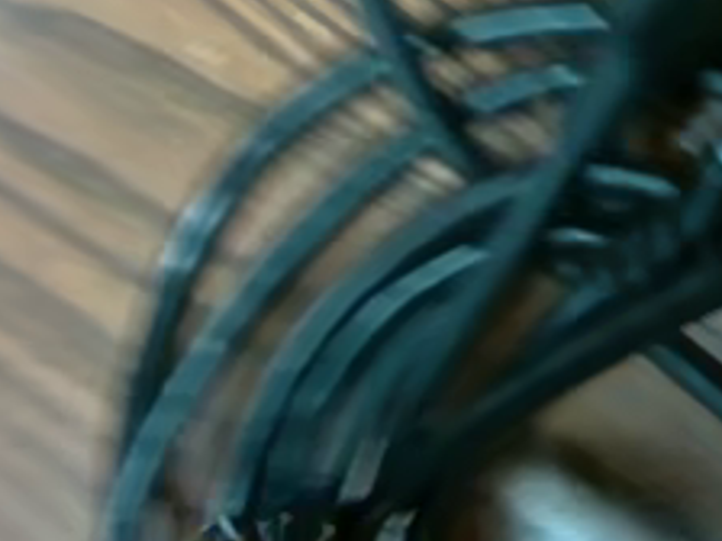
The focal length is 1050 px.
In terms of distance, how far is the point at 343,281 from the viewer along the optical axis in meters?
0.12

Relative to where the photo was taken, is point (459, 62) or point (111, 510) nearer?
point (459, 62)

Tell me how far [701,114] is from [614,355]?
26mm

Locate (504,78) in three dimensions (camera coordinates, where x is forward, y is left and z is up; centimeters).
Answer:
(11.2, -1.6, 2.1)

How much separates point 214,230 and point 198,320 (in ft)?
0.04

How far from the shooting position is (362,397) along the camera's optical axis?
0.404 ft

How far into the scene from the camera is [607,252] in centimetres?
10.4

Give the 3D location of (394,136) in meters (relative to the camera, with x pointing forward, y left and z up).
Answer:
(0.121, -0.004, 0.015)

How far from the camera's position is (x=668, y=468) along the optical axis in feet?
0.36

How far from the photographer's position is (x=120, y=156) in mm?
142

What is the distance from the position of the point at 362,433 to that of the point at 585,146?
4.3 cm

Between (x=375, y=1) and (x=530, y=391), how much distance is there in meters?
0.05

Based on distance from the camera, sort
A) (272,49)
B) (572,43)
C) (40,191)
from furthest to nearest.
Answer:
(40,191), (272,49), (572,43)

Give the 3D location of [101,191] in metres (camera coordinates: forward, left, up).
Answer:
(0.145, 0.033, 0.011)

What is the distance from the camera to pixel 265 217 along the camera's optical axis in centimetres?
13.2

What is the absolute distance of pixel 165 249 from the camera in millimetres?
140

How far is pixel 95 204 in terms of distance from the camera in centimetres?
14.6

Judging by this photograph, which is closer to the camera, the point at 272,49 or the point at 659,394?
the point at 659,394

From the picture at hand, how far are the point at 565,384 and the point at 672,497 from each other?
0.056 feet

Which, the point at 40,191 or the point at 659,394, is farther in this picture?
the point at 40,191

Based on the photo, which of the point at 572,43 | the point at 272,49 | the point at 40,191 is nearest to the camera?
the point at 572,43

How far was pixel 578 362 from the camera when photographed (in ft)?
0.35
